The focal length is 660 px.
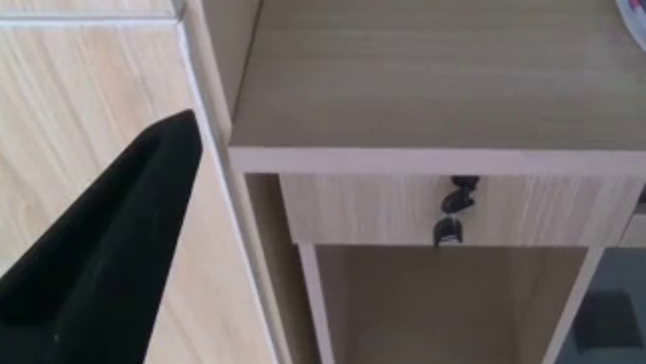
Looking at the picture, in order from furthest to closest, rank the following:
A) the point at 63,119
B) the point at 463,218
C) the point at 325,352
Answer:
1. the point at 325,352
2. the point at 463,218
3. the point at 63,119

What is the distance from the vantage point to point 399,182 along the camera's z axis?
53.8 cm

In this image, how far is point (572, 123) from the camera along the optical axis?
0.50 m

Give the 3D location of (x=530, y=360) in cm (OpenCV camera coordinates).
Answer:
(27.3, 23.7, 85.9)

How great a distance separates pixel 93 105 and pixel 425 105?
23.8 centimetres

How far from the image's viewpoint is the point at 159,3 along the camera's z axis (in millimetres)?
405

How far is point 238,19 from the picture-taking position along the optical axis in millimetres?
502

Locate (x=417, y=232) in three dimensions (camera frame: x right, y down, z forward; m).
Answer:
(0.083, 0.046, 0.579)

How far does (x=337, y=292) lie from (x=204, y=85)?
403 mm

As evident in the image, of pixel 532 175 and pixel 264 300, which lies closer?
pixel 532 175

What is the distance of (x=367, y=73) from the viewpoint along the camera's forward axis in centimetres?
53.6

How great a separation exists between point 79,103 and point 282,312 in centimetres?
30.8

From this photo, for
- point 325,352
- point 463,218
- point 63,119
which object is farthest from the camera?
point 325,352

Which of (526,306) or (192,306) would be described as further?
(526,306)

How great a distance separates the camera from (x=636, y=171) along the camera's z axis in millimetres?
488

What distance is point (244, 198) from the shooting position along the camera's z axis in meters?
0.53

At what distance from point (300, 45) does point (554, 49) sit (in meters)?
0.21

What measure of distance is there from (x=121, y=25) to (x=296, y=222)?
0.748 feet

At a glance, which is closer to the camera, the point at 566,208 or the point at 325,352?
the point at 566,208

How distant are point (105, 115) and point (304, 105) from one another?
0.14 metres

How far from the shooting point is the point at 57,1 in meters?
0.40

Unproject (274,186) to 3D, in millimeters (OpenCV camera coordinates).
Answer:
(-41, 5, 600)

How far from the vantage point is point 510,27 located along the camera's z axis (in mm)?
560
